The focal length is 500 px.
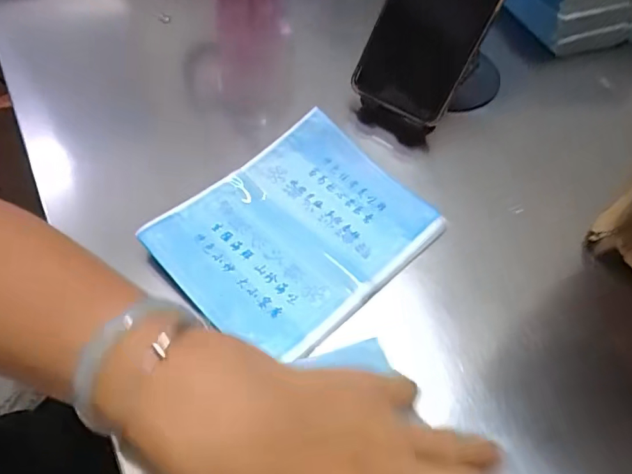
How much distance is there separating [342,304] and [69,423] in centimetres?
26.5

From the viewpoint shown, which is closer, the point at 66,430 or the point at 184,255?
the point at 184,255

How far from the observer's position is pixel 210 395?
0.564 feet

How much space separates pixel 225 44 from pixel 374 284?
1.544 feet

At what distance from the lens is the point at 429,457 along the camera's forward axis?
8.30 inches

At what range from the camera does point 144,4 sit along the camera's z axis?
0.698 metres

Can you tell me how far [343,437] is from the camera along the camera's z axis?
0.186m

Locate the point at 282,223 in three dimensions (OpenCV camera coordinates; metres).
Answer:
(-0.022, -0.009, 0.328)

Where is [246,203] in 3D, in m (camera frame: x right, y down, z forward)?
(-0.046, -0.023, 0.331)

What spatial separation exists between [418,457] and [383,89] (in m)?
0.325

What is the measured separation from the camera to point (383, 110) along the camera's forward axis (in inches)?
15.32

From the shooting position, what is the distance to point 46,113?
46.64 inches

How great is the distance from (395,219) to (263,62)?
1.396ft

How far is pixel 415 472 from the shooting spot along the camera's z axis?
0.203 metres

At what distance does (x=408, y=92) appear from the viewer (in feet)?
1.497

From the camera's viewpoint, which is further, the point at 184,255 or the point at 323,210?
the point at 323,210

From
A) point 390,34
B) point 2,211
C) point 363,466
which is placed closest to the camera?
point 363,466

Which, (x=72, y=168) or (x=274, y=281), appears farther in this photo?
(x=72, y=168)

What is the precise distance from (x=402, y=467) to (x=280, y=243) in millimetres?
158

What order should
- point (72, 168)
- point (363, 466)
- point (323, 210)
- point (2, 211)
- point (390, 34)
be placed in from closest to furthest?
point (363, 466) → point (2, 211) → point (323, 210) → point (390, 34) → point (72, 168)

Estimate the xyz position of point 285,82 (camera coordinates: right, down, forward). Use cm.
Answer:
(-4.4, -22.5, 72.1)

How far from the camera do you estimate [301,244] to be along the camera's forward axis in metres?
0.319

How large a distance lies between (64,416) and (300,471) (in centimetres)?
31.2
